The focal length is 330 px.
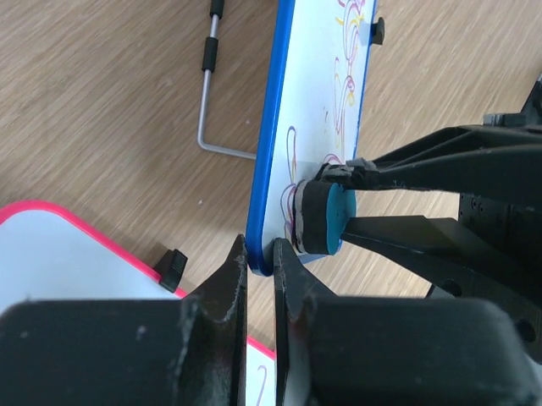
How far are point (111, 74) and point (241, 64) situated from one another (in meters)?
0.11

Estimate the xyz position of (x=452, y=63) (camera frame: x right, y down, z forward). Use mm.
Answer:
(236, -185, 429)

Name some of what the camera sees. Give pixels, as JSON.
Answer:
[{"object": "bent grey metal wire", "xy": [204, 109]}]

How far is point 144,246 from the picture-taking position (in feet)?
0.83

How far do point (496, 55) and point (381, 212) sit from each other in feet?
1.06

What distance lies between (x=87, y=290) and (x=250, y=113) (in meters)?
0.18

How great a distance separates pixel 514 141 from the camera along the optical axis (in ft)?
0.45

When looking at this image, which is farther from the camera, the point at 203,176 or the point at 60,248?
the point at 203,176

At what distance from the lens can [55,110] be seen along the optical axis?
22.2cm

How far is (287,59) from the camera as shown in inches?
5.25

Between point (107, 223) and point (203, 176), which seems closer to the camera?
point (107, 223)

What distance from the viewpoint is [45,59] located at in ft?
0.72

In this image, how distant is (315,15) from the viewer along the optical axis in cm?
15.6

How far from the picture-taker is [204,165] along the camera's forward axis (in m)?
0.27

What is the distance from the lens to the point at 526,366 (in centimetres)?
3.1

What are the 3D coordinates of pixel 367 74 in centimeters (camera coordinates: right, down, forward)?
(10.4, -14.1, 35.8)

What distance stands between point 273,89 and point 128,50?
0.550ft
